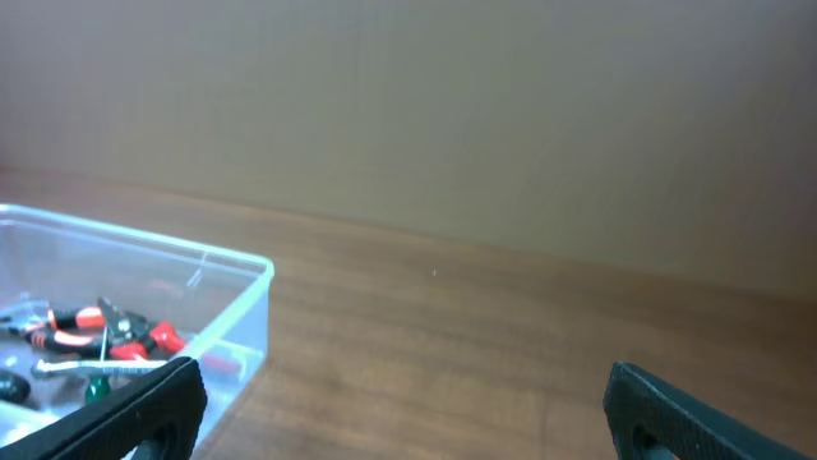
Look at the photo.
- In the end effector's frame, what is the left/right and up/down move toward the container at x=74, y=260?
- 328 millimeters left, 125 millimeters down
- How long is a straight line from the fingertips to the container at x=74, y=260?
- 449 millimeters
